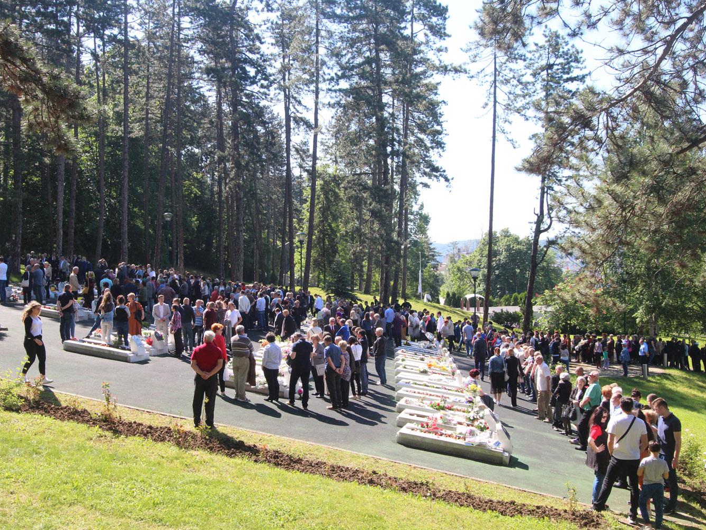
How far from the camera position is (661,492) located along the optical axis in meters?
7.61

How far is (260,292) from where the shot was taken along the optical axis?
2154 cm

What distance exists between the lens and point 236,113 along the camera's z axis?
2789cm

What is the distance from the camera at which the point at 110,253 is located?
1526 inches

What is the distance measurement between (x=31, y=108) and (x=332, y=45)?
2408 centimetres

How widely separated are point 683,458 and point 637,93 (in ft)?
22.8

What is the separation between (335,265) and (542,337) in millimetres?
12540

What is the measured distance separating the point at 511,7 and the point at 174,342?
11773mm

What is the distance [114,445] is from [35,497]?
5.56 ft

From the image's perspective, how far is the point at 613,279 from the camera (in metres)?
15.3

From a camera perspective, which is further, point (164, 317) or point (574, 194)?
point (164, 317)

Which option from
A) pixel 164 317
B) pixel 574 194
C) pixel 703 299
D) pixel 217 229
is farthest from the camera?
pixel 217 229

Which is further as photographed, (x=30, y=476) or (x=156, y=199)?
(x=156, y=199)

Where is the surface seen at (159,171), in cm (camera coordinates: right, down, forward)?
(-1441, -694, 3928)

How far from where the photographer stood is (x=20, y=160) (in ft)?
79.1

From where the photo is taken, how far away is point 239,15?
93.7ft

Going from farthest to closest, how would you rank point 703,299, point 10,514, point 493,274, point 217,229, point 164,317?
point 493,274
point 217,229
point 703,299
point 164,317
point 10,514

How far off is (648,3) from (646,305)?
19177mm

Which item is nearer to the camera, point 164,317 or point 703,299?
point 164,317

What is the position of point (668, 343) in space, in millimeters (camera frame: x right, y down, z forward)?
(15425, 3847, 26627)

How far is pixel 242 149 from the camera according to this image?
2911 centimetres

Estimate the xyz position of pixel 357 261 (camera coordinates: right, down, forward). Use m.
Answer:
(0.27, -0.27, 36.62)

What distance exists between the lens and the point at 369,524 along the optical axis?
611cm
